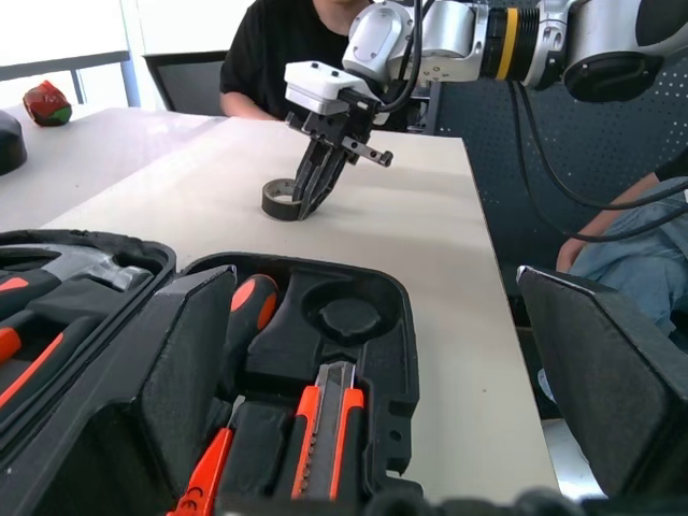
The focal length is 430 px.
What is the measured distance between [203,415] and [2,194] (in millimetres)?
479

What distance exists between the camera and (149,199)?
1.396 feet

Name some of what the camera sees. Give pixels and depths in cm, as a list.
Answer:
- person (289, 55): 86.3 cm

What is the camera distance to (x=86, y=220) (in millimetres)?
378

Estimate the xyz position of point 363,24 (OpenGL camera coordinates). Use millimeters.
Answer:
(17, 195, -341)

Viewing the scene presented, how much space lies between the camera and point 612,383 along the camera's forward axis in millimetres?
69

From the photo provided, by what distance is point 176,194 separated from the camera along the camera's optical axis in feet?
1.45

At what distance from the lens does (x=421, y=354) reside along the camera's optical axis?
0.816ft

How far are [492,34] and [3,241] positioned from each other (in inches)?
14.99

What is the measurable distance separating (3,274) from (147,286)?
91mm

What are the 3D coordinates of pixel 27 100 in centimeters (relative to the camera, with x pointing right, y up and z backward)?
(-46.8, 24.1, -61.8)

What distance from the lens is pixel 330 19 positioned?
79.5 cm

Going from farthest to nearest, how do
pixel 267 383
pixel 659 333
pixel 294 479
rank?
pixel 267 383 > pixel 294 479 > pixel 659 333

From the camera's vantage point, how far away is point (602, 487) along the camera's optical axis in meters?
0.07

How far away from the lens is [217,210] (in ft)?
1.34

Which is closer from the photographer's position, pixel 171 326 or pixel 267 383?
pixel 171 326

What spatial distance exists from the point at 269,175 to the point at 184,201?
0.363 feet

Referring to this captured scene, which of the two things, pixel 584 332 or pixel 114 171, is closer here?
pixel 584 332
